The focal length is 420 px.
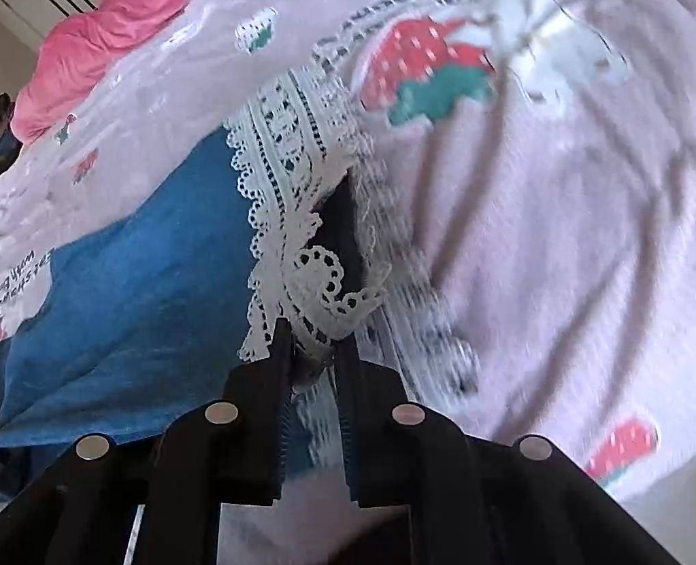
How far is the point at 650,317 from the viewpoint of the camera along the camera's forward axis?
11.9 centimetres

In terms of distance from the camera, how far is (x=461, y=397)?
0.456 feet

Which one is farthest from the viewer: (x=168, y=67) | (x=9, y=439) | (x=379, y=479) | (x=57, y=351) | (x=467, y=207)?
(x=168, y=67)

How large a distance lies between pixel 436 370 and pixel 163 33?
722mm

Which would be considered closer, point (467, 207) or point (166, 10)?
point (467, 207)

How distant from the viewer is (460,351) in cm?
14.4

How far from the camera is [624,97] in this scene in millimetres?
144

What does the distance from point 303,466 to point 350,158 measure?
0.457ft

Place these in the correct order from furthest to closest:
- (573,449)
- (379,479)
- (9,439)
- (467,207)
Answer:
(9,439)
(467,207)
(573,449)
(379,479)

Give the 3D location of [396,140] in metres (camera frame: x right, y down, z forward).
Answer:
(0.024, -0.067, 0.190)

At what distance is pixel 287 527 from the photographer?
0.531ft

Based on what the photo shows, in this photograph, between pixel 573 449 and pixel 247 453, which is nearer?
pixel 247 453

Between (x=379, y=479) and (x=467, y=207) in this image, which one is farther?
(x=467, y=207)

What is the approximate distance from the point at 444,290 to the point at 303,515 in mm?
112

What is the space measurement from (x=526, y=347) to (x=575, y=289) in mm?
27

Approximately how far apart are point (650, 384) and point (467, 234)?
91 mm

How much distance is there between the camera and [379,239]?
17.2cm

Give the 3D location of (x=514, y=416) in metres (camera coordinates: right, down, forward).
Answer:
(0.059, 0.048, 0.135)

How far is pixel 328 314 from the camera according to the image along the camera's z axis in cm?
10.9

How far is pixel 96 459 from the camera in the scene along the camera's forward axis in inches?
2.42

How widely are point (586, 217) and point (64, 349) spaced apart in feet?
1.06

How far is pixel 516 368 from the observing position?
137mm

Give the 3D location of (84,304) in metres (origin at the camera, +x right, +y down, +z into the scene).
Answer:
(-0.184, 0.021, 0.252)
